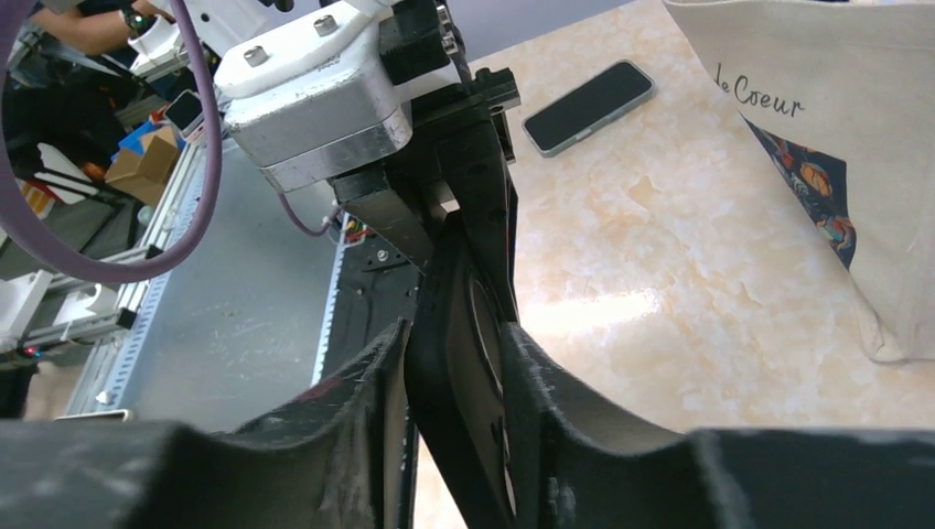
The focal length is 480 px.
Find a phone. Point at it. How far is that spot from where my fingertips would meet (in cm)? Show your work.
Where the fingertips would meet: at (455, 333), depth: about 14.9 cm
Phone: at (618, 90), depth: about 56.2 cm
Ahead = object depth - fingertip depth = 56.2 - 14.9 = 41.3 cm
Right of the fingertips: about 18.2 cm
Down from the fingertips: about -23.0 cm
Straight-line distance = sqrt(ahead^2 + right^2 + down^2) = sqrt(41.3^2 + 18.2^2 + (-23.0)^2) = 50.7 cm
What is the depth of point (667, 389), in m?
0.389
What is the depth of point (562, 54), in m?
0.650
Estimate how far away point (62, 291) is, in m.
0.866
